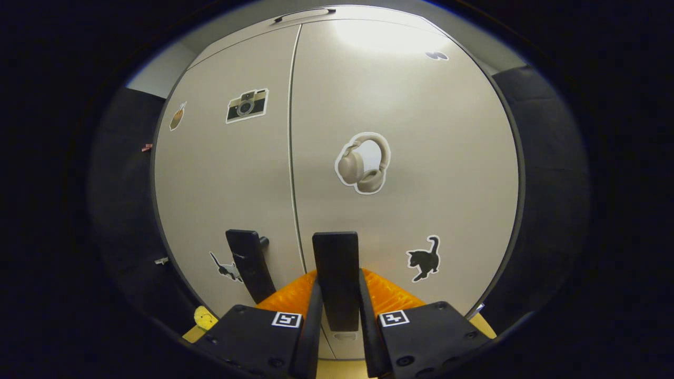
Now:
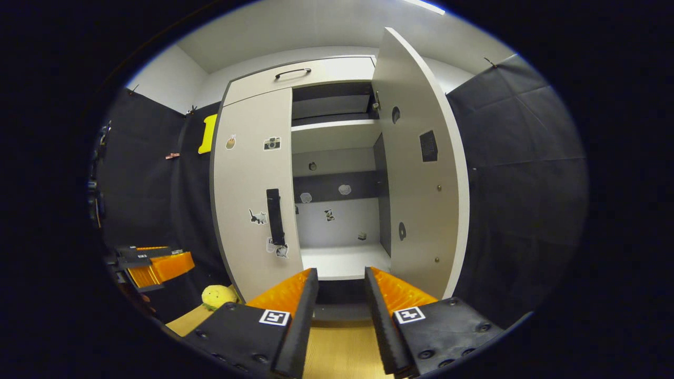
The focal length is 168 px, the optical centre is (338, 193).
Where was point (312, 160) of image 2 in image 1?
hidden
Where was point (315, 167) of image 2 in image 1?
hidden
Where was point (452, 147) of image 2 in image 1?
moved
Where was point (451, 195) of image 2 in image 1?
moved
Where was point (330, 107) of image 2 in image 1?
hidden
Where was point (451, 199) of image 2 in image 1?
moved
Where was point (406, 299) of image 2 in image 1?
on the gripper
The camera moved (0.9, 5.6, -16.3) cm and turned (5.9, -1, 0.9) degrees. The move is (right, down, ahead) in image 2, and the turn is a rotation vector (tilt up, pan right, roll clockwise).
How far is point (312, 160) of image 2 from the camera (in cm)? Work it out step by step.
Match in image 1: hidden, so can't triangulate
Depth ≈ 63.8 cm
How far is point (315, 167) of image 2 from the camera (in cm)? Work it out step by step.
Match in image 1: hidden, so can't triangulate
Depth ≈ 63.7 cm
